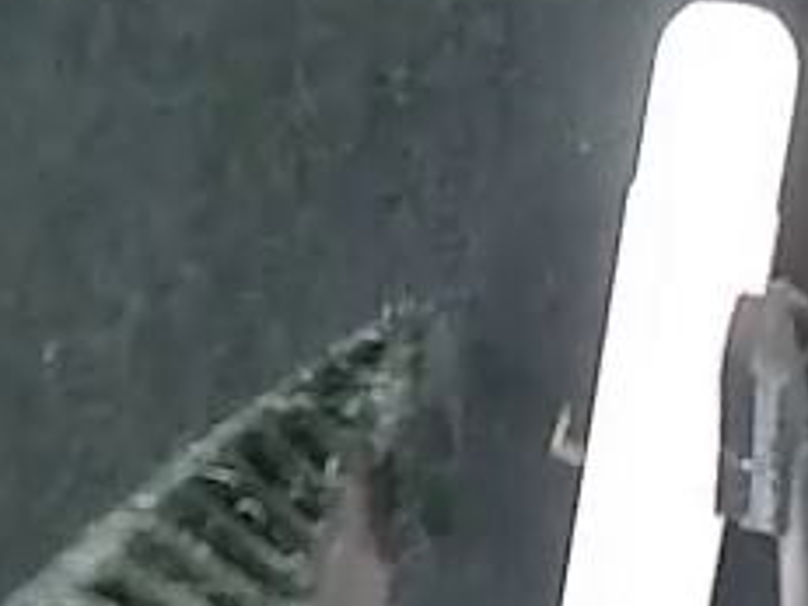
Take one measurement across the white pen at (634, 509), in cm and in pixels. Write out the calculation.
Actual size ≈ 1.2 cm
Opposite edges: (580, 501), (722, 522)
Apparent size = √((722 - 580)² + (522 - 501)²) = 144 px
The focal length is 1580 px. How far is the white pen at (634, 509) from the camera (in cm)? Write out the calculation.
Distance = focal length · actual size / apparent size = 1580 · 1.2 / 144 = 13.2 cm
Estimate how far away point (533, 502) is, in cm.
14.0
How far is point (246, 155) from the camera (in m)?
0.13
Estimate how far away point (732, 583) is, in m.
0.14
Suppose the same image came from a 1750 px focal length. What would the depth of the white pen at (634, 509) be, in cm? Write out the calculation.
Distance = focal length · actual size / apparent size = 1750 · 1.2 / 144 = 14.6 cm
